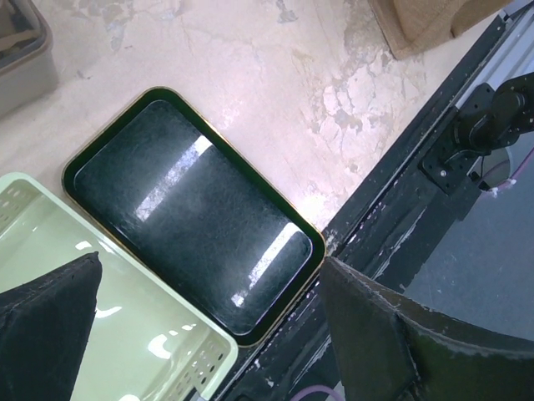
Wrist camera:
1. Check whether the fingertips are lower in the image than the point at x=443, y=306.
No.
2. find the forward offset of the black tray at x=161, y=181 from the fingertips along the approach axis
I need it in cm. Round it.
24 cm.
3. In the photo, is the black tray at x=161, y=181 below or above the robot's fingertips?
Above.
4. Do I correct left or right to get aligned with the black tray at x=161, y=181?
Left.
